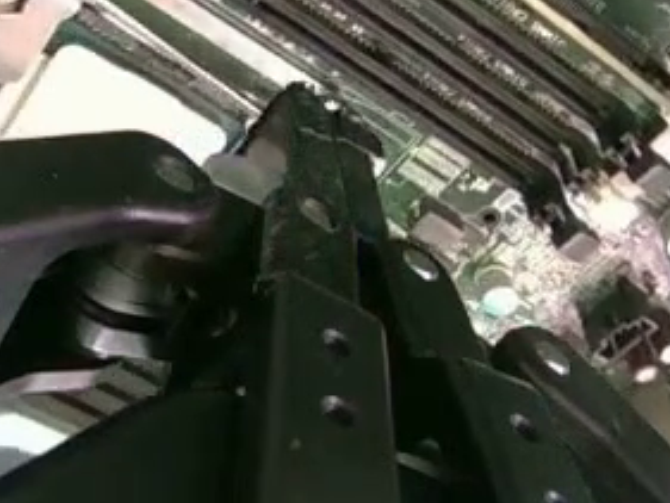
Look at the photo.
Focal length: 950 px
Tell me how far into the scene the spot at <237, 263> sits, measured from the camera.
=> 114 millimetres
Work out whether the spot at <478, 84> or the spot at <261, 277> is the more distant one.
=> The spot at <478, 84>
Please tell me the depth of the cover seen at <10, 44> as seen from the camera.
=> 175 millimetres
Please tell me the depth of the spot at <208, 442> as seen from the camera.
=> 82 millimetres
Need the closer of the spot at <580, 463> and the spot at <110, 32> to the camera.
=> The spot at <580, 463>
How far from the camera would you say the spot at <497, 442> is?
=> 90 millimetres
